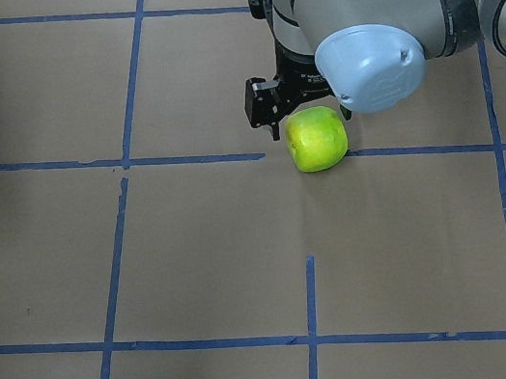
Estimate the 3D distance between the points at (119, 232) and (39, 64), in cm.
29.4
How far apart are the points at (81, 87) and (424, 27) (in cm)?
58.4
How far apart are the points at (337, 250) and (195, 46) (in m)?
0.361
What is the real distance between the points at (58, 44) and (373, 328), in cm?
60.2
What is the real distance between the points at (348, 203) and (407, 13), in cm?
37.9
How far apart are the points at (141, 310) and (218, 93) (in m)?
0.311
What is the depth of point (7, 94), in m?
0.948
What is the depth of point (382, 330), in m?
0.786
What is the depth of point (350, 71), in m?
0.502
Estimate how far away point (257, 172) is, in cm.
87.6
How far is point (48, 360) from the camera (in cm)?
79.6
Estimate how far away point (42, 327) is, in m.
0.807
